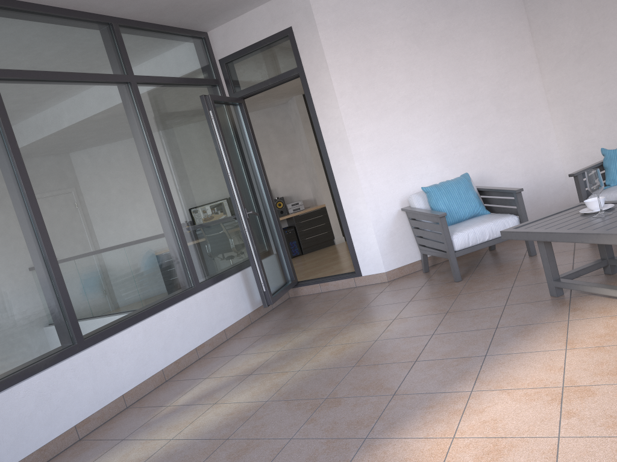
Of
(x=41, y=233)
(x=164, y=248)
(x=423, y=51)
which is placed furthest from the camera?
(x=423, y=51)

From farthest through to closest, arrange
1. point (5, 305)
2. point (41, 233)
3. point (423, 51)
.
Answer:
point (423, 51) → point (41, 233) → point (5, 305)

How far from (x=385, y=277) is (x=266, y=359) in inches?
68.2

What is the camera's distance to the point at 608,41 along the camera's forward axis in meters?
4.78

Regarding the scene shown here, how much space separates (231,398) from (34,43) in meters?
2.79

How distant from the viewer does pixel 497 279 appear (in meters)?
4.22

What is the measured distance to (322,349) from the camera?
3.75 metres

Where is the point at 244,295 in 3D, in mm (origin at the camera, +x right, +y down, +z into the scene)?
(-606, 618, 5095)

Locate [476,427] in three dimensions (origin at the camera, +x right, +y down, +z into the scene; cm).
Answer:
(70, 82, 222)

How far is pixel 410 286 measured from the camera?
4.79m

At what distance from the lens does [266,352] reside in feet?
13.3

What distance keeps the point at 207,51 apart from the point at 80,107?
1.89 metres

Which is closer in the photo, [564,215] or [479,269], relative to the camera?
[564,215]

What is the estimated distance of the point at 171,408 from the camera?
347 cm

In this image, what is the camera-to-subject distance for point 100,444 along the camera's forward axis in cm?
319

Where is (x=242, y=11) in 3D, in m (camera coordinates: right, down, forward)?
(-0.64, -2.13, 5.18)

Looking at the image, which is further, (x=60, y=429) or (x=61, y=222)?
(x=61, y=222)

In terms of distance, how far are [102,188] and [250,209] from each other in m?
1.51

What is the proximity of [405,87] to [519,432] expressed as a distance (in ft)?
12.5

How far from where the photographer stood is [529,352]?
9.08 ft

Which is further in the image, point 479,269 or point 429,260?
point 429,260

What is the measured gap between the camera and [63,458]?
3.15 metres

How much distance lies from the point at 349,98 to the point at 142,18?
196cm
